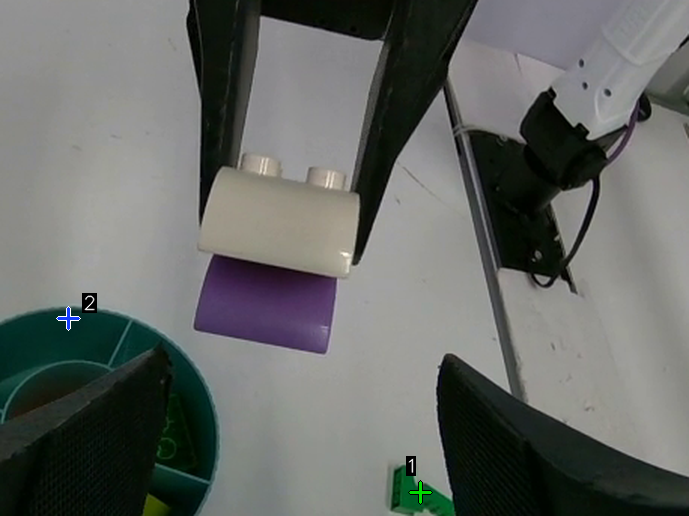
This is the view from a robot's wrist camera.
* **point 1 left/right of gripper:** right
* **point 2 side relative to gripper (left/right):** left
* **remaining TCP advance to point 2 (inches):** 4.6
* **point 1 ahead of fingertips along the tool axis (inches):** 3.3
